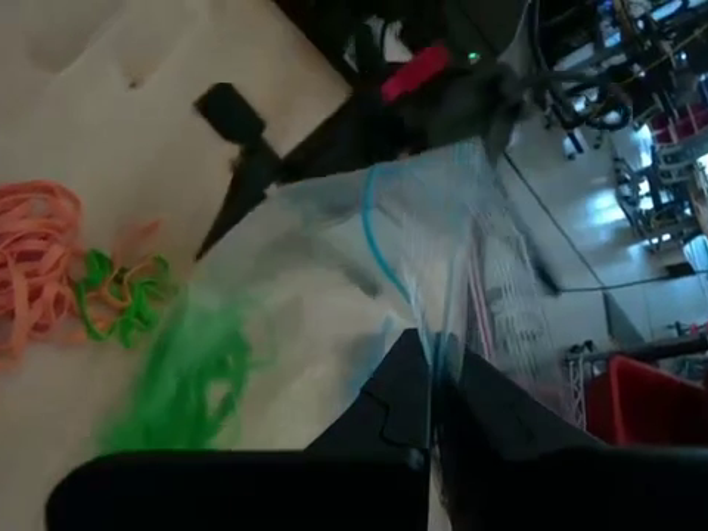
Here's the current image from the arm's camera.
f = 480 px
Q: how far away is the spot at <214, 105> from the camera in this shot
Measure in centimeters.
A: Its depth is about 30.4 centimeters.
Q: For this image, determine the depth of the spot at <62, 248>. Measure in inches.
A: Maybe 11.6 inches.
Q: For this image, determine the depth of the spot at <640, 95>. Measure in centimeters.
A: 397.3 centimeters.
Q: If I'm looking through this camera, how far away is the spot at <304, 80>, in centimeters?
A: About 55.8 centimeters from the camera.
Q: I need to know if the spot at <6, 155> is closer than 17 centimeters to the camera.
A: No
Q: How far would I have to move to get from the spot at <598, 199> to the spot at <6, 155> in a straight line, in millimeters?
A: Approximately 4959 millimeters.
